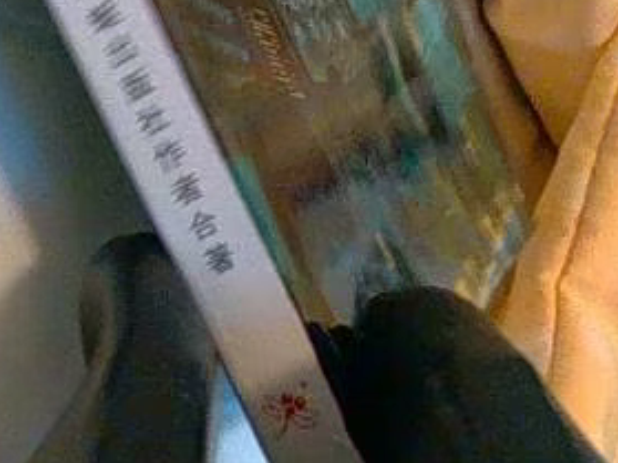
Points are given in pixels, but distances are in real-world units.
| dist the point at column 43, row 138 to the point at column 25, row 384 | 2.9 cm |
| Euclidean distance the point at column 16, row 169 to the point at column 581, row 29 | 17.9 cm |
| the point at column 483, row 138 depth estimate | 22.8 cm |
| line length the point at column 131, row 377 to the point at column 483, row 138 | 16.4 cm |
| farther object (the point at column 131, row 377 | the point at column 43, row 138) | the point at column 43, row 138 |
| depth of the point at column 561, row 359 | 20.3 cm |
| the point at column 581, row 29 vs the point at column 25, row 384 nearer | the point at column 25, row 384 |
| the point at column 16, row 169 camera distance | 10.0 cm |
